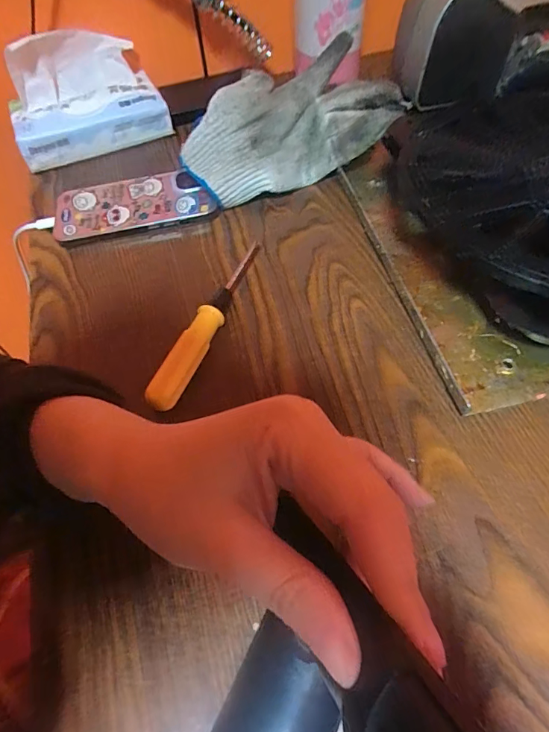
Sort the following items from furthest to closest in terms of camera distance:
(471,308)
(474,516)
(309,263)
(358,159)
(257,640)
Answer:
(358,159)
(309,263)
(471,308)
(474,516)
(257,640)

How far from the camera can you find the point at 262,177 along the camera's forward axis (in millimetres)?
366

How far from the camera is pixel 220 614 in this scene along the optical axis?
0.221 meters

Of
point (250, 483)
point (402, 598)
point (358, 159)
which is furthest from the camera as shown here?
point (358, 159)

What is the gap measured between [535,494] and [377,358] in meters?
0.120

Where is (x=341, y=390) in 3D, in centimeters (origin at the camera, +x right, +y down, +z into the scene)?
(4.4, 1.6, 28.7)

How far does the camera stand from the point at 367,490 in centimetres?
12.0

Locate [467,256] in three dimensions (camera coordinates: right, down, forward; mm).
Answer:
(136, -77, 305)

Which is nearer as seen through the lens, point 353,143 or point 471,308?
point 471,308

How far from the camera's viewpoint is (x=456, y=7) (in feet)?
1.136

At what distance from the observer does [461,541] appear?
0.758 ft

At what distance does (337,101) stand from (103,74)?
225 mm

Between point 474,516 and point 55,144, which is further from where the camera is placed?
point 55,144

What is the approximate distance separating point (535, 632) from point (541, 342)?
170mm

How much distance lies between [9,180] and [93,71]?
5.48 inches

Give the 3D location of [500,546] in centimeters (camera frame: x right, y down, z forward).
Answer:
(11.9, 9.6, 22.8)

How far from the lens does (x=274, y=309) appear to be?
320 millimetres

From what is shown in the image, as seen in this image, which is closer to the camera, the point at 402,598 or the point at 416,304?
the point at 402,598

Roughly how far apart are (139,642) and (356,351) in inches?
8.30

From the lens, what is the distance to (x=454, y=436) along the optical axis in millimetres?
262

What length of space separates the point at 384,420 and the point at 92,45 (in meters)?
0.441

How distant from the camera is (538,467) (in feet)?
0.814

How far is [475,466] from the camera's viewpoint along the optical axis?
25.1cm
